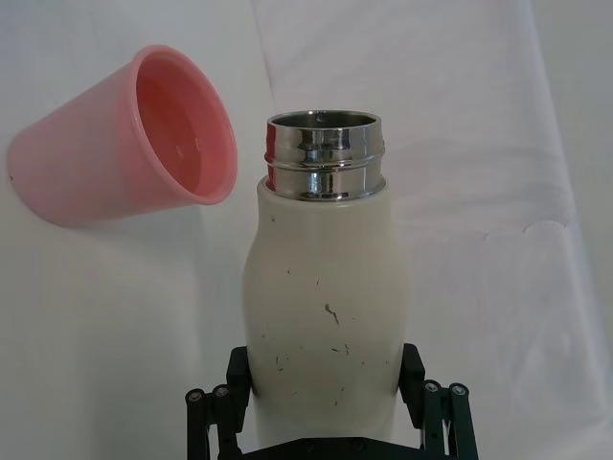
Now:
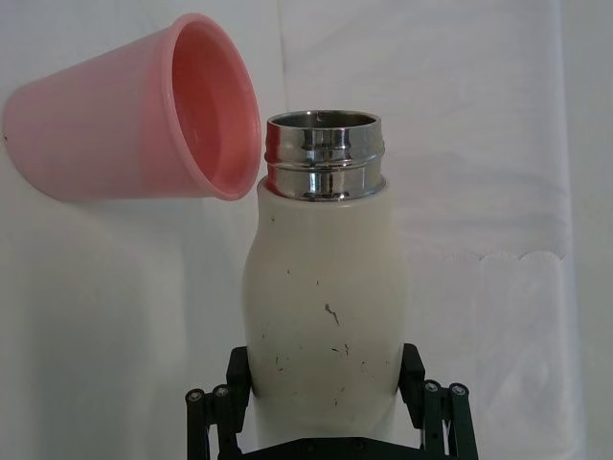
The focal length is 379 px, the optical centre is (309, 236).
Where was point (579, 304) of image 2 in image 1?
[593, 269]
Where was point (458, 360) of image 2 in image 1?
[476, 340]
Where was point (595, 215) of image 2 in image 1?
[596, 178]
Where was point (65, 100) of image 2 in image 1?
[54, 137]
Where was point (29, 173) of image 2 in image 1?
[34, 206]
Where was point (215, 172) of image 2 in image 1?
[197, 183]
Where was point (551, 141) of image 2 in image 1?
[538, 111]
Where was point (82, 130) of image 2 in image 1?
[71, 161]
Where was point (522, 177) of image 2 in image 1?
[515, 151]
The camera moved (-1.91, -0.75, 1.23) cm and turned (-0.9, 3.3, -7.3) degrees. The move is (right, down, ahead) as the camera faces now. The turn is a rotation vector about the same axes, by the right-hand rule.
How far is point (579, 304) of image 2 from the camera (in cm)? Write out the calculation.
Match in image 1: (593, 269)
Lens distortion: small
Without the rotation = (593, 269) rotated by (0.9, -3.3, 7.3) degrees = (554, 295)
Shift in x = 554 − 579 = -25 px
Pixels from centre = 554 − 309 = 245 px
Depth = (focal length × move right − pixels from centre × move ahead) ÷ shift = (379 × (-1.91) − 245 × 1.23) ÷ (-25) = (-723.89 − 301.35) ÷ (-25) = -1025.24 ÷ (-25) = 41.0 cm
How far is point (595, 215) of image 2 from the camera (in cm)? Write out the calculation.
Match in image 1: (596, 178)
Lens distortion: small
Without the rotation = (596, 178) rotated by (0.9, -3.3, 7.3) degrees = (569, 209)
Shift in x = 569 − 595 = -26 px
Pixels from centre = 569 − 309 = 260 px
Depth = (focal length × move right − pixels from centre × move ahead) ÷ shift = (379 × (-1.91) − 260 × 1.23) ÷ (-26) = (-723.89 − 319.8) ÷ (-26) = -1043.69 ÷ (-26) = 40.1 cm
